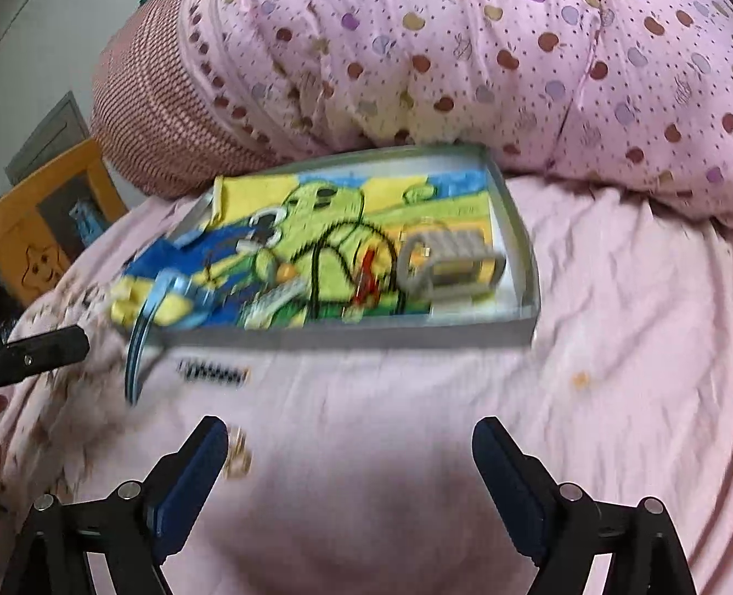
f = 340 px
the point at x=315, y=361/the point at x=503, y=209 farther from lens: The point at x=503, y=209.
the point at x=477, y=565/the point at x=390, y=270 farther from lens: The point at x=390, y=270.
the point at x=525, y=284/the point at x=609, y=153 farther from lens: The point at x=609, y=153.
